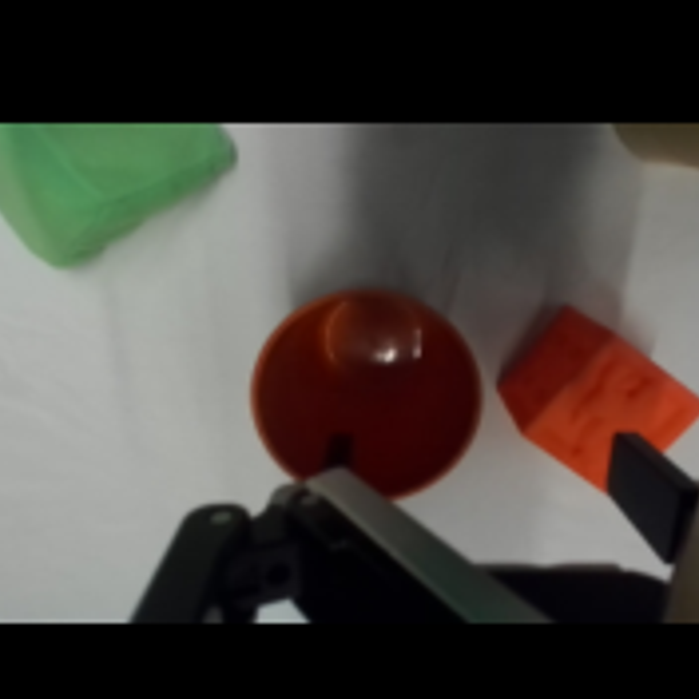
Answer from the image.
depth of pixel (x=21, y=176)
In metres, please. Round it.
0.20 metres.
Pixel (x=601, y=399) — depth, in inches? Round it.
7 inches.
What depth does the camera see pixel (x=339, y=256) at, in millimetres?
234 millimetres.
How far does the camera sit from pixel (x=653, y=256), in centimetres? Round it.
22 centimetres.
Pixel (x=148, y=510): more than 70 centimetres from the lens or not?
No.
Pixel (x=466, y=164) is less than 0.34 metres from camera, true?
Yes.
